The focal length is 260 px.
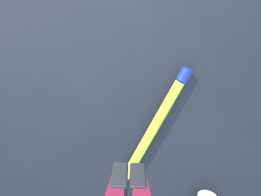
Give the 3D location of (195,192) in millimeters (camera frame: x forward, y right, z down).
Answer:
(209, 52, 76)

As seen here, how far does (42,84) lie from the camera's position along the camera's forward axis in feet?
0.611

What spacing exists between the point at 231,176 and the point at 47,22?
0.586 ft

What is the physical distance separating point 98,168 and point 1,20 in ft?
0.417

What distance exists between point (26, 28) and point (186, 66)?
112 mm

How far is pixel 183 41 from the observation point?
0.178 metres

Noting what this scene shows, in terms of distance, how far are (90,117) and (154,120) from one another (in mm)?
47

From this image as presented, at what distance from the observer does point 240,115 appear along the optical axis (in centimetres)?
19.2

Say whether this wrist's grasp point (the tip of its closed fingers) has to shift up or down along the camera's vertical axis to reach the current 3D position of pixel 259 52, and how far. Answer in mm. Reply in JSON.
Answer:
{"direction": "up", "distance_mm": 73}

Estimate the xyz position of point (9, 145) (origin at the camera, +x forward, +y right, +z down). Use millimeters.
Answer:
(199, -92, 36)

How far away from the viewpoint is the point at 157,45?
17.9 cm

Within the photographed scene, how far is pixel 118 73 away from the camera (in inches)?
7.26

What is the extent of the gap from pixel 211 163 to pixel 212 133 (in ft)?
0.082

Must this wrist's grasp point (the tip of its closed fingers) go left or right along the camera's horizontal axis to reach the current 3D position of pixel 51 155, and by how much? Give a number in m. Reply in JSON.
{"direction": "left", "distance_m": 0.060}

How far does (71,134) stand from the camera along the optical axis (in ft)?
0.644

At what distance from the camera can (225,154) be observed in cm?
20.1

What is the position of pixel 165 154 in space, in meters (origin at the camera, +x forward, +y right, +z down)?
(0.201, 0.027, 0.043)

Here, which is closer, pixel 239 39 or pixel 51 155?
pixel 239 39

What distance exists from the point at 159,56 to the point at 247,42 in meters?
0.061

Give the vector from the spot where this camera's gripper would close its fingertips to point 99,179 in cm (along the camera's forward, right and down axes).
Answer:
(6.1, -2.4, 2.3)

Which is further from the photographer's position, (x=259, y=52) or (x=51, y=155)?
(x=51, y=155)

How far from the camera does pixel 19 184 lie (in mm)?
208

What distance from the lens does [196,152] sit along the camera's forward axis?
200 mm

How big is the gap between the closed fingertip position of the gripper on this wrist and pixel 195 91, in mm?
78
